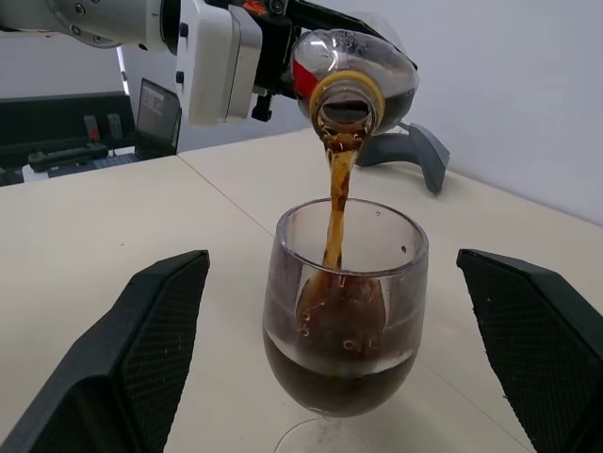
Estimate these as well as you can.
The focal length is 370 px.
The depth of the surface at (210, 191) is 572 millimetres.
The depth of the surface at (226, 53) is 143 millimetres.
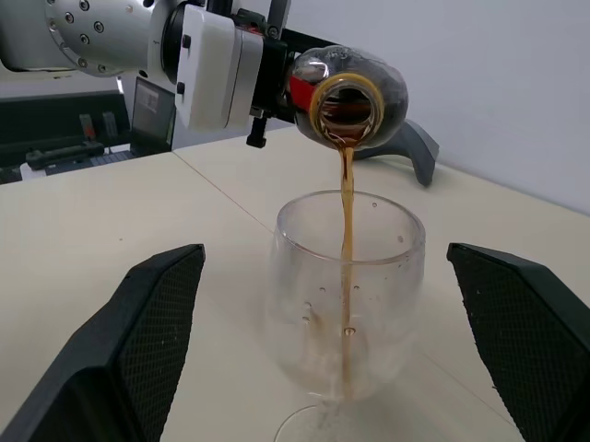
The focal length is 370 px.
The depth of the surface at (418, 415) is 260 millimetres.
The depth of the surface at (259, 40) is 149 millimetres.
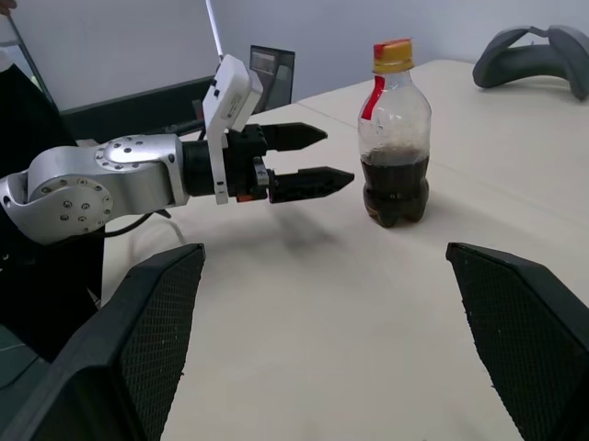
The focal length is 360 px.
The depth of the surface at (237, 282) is 312 millimetres.
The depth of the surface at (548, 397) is 66 millimetres.
